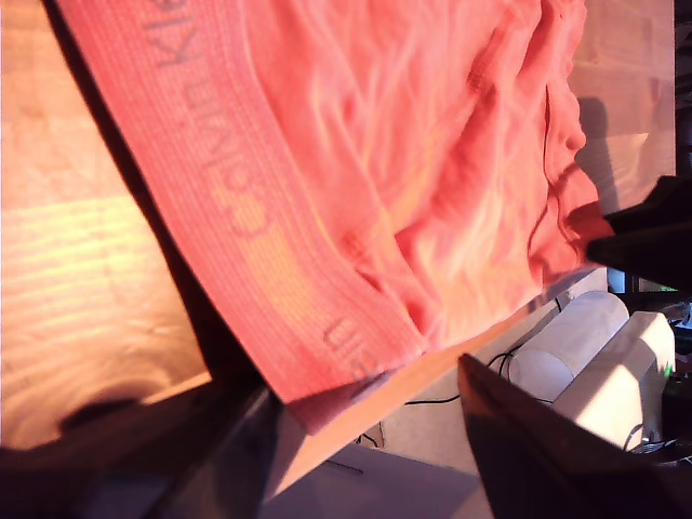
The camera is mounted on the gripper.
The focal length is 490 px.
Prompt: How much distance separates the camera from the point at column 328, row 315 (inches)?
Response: 5.1in

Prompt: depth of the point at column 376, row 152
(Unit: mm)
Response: 157mm

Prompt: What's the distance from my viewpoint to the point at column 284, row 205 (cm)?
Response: 12.6cm

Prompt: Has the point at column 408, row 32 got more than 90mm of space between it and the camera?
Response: yes

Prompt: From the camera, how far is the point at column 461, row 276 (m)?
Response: 0.190m

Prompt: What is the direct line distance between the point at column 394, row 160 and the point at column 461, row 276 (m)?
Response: 0.055m

